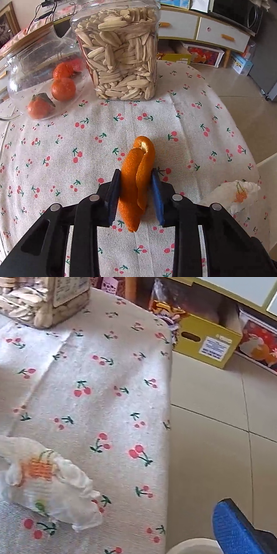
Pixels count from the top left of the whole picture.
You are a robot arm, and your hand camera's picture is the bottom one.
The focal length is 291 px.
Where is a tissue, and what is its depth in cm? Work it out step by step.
Position in the image: (27, 479)
Endpoints: (16, 504), (41, 443)
Size in the image = √((41 - 16)² + (504 - 443)²) = 66 px
Actual size ≈ 3.6 cm
Depth = focal length × actual size / size in the image = 291 × 3.6 / 66 = 15.9 cm
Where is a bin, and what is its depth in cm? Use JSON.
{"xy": [187, 549], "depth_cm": 21.7}
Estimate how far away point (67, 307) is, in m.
0.266
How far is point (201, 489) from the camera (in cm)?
55.7
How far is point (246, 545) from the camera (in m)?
0.080
